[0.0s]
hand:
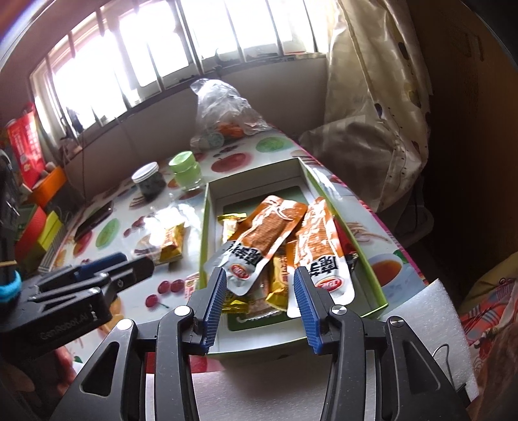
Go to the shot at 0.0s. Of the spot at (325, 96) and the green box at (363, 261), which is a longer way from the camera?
spot at (325, 96)
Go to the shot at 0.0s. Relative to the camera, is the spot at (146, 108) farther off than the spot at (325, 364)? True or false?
true
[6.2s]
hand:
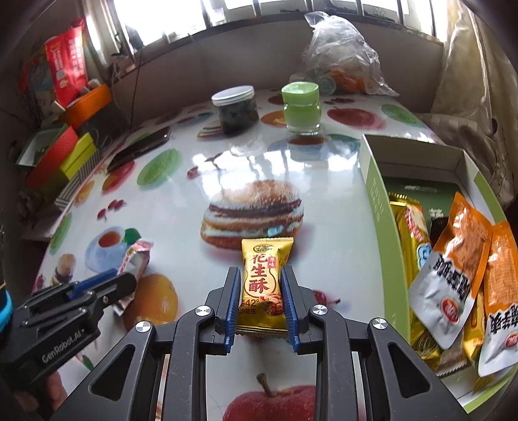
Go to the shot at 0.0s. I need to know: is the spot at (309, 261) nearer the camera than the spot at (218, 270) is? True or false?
false
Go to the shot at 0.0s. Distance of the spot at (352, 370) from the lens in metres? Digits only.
0.044
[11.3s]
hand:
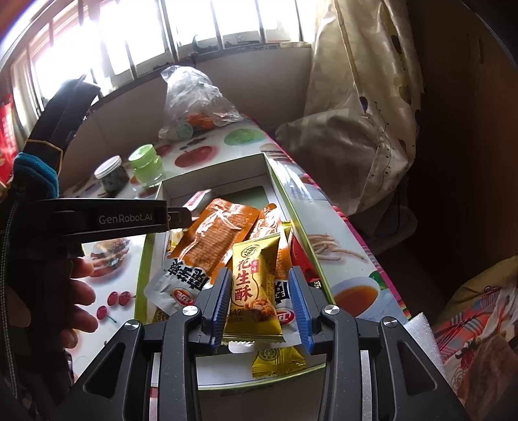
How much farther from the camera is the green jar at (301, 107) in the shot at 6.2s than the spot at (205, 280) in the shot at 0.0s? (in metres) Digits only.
0.044
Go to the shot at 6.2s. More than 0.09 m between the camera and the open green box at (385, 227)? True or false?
true
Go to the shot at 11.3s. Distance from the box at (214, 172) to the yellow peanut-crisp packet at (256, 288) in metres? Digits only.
0.186
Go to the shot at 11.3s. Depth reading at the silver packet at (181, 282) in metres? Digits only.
0.146
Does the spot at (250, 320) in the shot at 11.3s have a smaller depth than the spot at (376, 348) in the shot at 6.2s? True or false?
false
